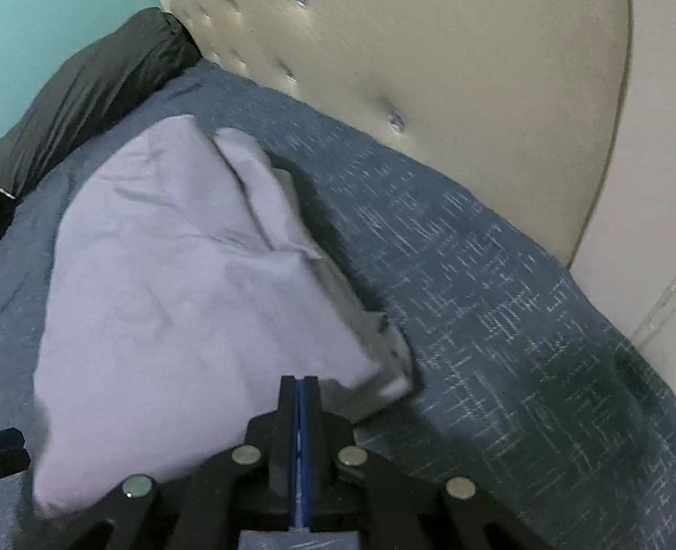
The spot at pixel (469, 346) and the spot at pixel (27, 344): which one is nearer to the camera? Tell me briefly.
Pretty sure it's the spot at pixel (469, 346).
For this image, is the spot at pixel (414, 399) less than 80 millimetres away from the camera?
Nope.
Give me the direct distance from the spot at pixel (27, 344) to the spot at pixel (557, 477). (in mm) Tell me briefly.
It's about 517 millimetres.
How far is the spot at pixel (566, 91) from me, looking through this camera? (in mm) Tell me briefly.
119 millimetres or so.
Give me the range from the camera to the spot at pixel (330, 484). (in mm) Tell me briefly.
Looks like 71 millimetres.
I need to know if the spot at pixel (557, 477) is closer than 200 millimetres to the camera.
Yep.
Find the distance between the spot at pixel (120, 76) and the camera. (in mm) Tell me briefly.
I'd estimate 630 millimetres.
